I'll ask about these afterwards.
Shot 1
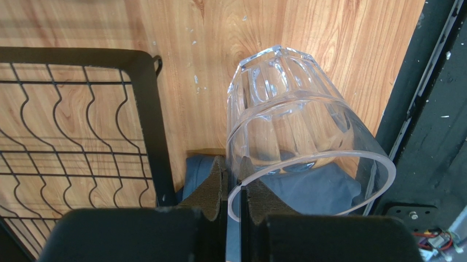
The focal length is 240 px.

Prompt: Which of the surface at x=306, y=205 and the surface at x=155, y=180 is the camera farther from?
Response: the surface at x=306, y=205

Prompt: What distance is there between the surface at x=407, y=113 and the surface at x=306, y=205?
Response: approx. 6.4 inches

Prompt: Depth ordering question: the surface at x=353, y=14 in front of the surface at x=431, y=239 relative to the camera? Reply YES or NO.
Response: YES

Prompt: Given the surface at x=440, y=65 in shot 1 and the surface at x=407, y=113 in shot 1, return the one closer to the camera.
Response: the surface at x=440, y=65 in shot 1

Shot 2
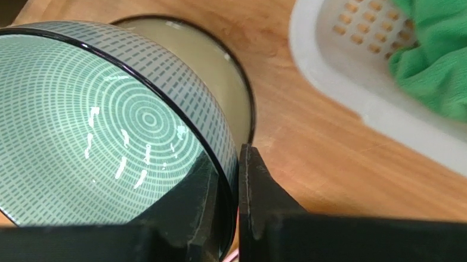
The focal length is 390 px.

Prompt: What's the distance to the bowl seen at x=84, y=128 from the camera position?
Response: approx. 6.6 inches

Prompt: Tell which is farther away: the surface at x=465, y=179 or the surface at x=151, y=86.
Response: the surface at x=465, y=179

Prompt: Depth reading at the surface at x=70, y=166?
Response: approx. 6.7 inches

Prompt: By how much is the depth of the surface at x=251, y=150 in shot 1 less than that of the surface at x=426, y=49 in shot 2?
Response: 6.2 inches

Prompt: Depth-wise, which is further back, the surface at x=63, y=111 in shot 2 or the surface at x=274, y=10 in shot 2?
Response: the surface at x=274, y=10 in shot 2

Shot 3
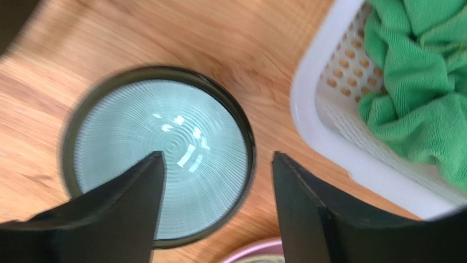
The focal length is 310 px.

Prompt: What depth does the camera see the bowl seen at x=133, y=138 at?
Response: approx. 8.4 inches

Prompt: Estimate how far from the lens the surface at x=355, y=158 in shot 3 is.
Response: approx. 7.0 inches

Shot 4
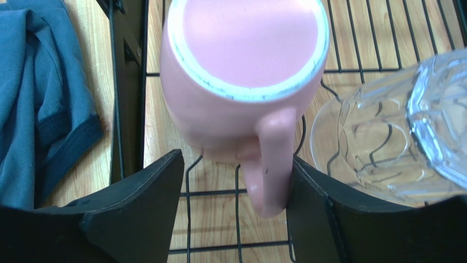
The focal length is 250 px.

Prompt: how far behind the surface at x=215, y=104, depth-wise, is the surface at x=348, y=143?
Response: approx. 2.5 inches

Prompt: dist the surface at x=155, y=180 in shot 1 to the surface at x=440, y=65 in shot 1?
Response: approx. 12.5 inches

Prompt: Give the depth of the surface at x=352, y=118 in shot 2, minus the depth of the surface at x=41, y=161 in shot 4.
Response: 5.4 inches

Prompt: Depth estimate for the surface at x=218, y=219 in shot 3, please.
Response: approx. 8.5 inches

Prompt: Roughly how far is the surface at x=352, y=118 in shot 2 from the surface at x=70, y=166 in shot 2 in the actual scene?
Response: approx. 8.9 inches

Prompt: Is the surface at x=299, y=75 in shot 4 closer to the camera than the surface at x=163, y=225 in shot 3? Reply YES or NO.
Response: YES

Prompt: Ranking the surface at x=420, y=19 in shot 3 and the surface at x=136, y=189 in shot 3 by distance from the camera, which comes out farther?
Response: the surface at x=420, y=19 in shot 3

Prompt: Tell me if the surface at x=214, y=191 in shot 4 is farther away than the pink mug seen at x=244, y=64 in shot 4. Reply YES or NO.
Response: YES

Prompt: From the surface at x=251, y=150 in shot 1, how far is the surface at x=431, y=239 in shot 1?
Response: approx. 16.5 inches

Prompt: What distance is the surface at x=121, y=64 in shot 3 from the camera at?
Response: approx. 9.6 inches

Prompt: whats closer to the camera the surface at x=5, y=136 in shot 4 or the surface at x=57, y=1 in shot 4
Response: the surface at x=5, y=136 in shot 4

